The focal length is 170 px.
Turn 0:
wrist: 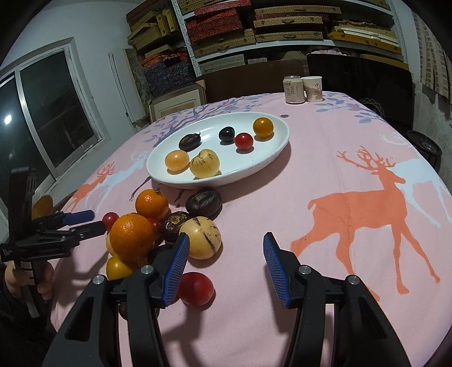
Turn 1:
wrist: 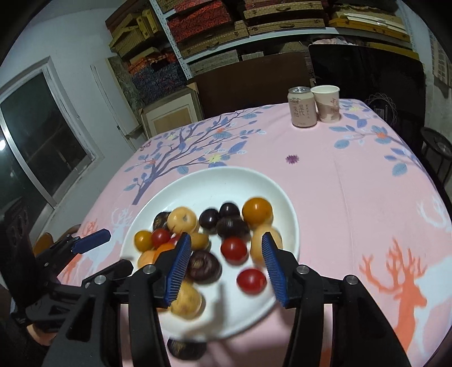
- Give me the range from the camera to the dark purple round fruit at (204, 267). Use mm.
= 182
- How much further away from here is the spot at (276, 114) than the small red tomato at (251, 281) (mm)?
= 299
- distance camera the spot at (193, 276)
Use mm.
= 181
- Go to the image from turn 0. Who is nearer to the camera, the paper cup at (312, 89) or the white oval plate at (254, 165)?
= white oval plate
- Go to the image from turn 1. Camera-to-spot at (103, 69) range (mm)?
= 962
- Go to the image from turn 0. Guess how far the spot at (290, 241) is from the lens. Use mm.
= 150
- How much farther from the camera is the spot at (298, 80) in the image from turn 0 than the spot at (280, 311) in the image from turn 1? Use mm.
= 276
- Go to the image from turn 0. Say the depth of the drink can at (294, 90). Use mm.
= 441
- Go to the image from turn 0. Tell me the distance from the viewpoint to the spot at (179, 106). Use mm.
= 1411
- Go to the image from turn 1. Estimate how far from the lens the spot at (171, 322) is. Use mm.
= 150
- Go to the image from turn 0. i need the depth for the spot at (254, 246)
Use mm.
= 157
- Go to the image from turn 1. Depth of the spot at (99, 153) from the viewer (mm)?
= 1149
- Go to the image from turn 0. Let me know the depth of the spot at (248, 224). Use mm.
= 180
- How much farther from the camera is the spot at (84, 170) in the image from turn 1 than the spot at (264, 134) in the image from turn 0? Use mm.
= 787
